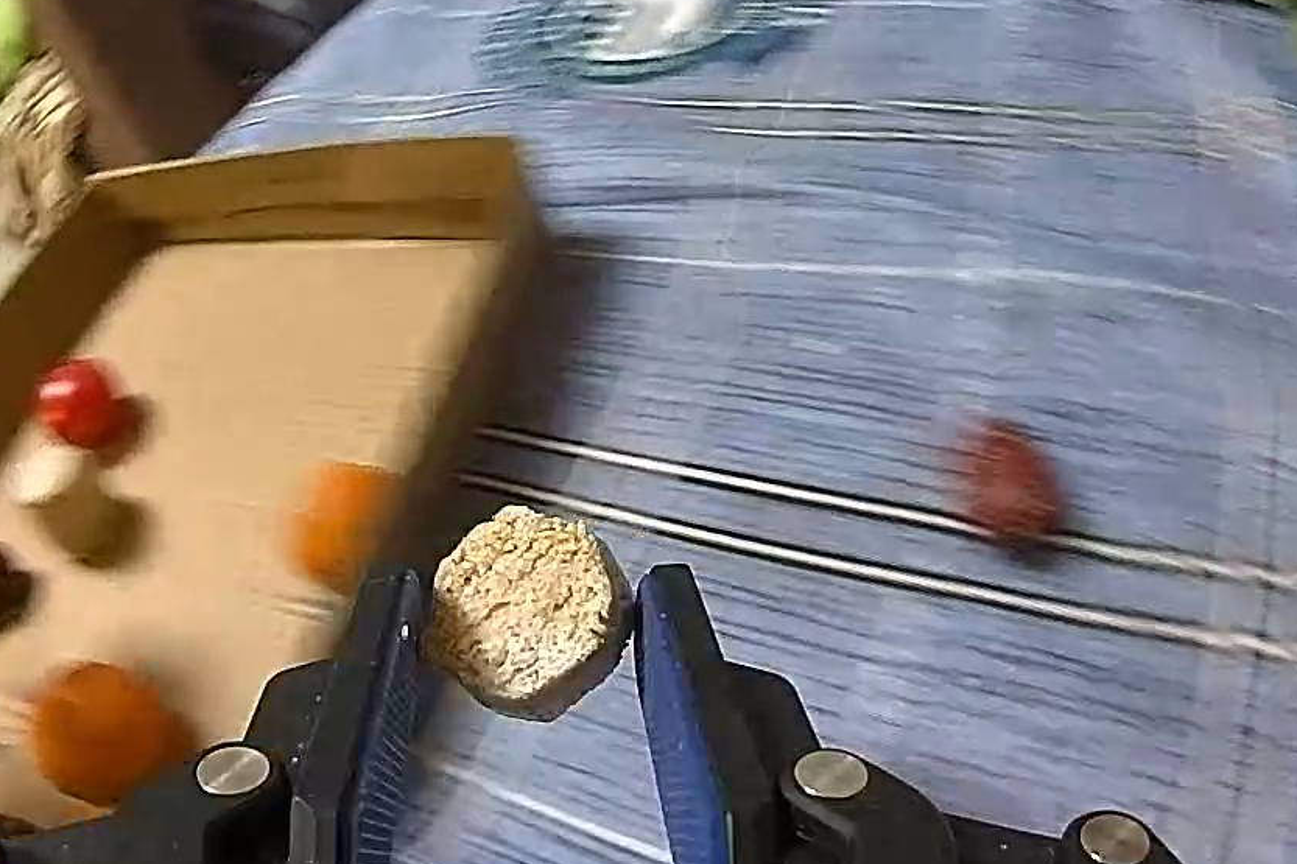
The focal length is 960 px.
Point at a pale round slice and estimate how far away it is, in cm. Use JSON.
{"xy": [528, 626], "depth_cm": 11.4}
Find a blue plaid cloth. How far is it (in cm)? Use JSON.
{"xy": [891, 148], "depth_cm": 28.1}
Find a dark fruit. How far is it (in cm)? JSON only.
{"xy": [1012, 492], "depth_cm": 17.8}
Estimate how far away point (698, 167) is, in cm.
30.7
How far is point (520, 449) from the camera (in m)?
0.255
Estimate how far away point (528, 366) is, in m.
0.275
